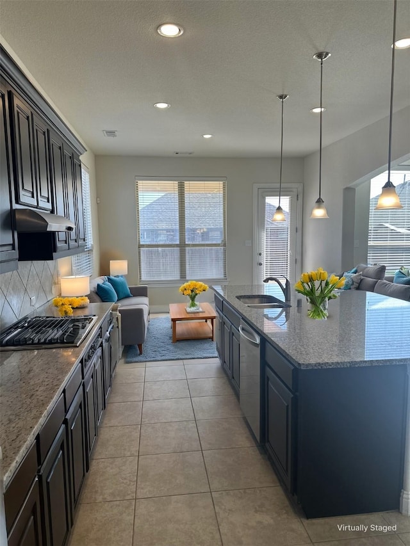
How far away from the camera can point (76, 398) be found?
1.93 m

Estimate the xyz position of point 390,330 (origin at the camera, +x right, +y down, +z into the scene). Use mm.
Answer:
(1115, 347, 2139)

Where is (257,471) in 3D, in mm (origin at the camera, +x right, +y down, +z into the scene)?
(341, 1282, 2297)

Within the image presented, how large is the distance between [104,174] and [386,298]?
5191mm

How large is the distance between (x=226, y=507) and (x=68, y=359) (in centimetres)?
121

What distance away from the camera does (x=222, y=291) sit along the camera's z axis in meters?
3.76

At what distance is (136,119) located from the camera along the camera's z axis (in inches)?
172

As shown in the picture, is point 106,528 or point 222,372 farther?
point 222,372

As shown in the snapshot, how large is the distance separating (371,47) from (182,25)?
4.86 feet

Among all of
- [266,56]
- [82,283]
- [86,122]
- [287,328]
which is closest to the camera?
[287,328]

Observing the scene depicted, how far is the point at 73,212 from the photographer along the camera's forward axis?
338 centimetres

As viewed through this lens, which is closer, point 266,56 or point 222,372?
point 266,56

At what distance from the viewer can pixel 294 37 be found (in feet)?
8.46

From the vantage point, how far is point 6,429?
4.08ft

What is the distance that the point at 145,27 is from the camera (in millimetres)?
2418

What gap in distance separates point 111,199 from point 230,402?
4603 mm

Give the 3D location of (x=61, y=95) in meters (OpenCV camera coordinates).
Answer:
(-1.44, -1.78, 3.57)

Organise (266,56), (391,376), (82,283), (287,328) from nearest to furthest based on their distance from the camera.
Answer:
(391,376)
(287,328)
(266,56)
(82,283)

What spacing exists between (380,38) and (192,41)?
1393 mm

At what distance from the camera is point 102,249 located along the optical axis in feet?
21.8

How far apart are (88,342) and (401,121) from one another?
4.24 m

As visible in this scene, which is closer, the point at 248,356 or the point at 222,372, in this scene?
the point at 248,356

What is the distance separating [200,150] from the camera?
6113mm
